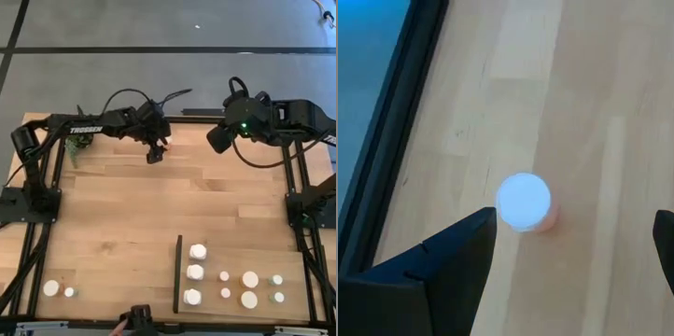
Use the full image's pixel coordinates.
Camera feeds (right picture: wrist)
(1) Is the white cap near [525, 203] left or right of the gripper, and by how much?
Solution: 2.1 centimetres left, roughly.
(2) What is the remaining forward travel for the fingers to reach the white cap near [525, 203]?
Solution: 3.0 centimetres in the pointing direction.
